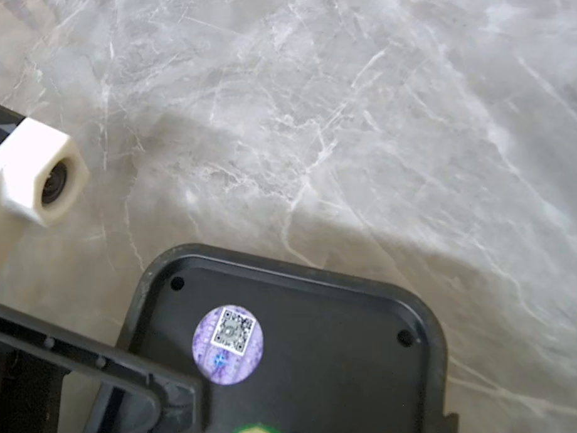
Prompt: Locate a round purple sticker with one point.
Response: (229,344)

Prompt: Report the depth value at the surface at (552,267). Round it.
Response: 0.17 m

